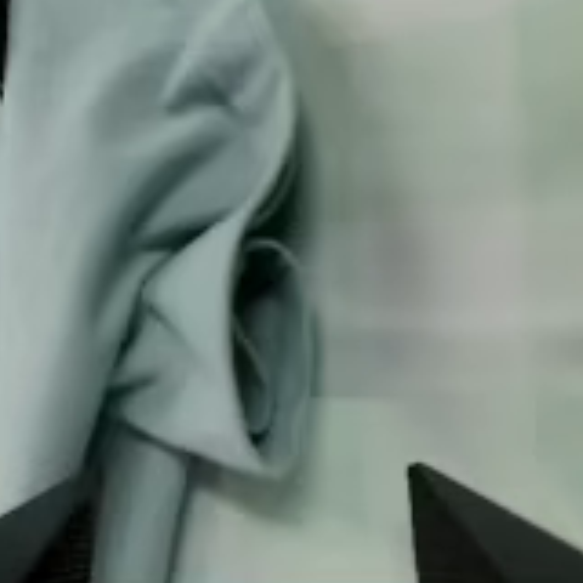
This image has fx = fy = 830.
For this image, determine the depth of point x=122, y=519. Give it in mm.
231 millimeters
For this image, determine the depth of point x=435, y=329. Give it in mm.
187 millimeters
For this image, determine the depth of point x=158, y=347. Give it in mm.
219 millimeters
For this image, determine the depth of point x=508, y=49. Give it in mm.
176 millimeters
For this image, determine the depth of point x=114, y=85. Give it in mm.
213 millimeters
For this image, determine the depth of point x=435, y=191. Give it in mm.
186 millimeters
